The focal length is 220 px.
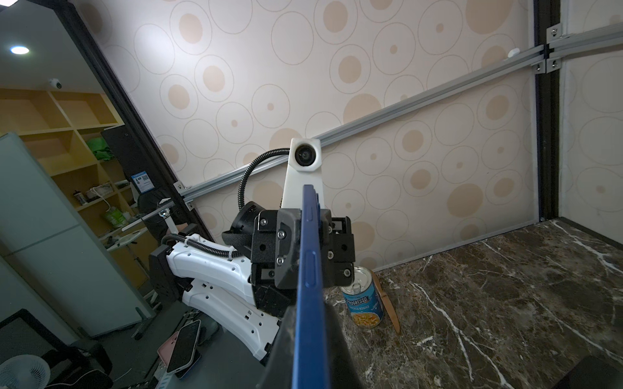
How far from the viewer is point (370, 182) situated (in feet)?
2.145

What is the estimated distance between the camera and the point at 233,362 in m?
0.594

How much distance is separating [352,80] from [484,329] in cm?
60.0

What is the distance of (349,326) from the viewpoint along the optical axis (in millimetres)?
561

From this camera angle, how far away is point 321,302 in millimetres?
61

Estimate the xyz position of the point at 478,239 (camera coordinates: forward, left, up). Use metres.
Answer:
(0.693, -0.533, -0.140)

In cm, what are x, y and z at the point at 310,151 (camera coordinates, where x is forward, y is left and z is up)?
(22.7, 0.1, 4.0)

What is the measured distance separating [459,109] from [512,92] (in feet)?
0.427

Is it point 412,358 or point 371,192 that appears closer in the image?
point 412,358

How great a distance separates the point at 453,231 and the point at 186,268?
745mm

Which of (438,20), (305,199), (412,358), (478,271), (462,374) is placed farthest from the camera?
(478,271)

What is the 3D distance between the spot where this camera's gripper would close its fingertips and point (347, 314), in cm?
57.2

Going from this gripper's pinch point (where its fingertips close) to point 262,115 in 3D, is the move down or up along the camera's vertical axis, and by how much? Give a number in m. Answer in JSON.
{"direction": "up", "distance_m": 0.249}

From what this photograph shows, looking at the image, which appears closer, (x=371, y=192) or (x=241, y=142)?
(x=241, y=142)

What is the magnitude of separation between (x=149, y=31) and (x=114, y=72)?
143mm

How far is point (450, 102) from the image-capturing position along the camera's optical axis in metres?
0.573

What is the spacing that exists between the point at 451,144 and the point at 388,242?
0.333 m

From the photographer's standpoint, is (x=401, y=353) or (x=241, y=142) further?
(x=241, y=142)

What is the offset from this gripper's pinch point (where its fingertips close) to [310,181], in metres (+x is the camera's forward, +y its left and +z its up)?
(0.141, 0.001, 0.062)

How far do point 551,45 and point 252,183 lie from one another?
0.793 m

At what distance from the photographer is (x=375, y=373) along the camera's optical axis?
1.477 feet

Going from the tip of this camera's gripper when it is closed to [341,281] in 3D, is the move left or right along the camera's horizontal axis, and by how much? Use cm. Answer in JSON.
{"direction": "right", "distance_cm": 3.0}

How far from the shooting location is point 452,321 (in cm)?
48.0

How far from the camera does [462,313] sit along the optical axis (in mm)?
486

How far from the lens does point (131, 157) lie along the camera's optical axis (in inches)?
30.25

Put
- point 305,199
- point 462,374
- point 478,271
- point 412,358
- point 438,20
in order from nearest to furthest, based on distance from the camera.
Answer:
point 305,199, point 462,374, point 412,358, point 438,20, point 478,271

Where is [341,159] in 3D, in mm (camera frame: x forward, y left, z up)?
(632, -86, 91)
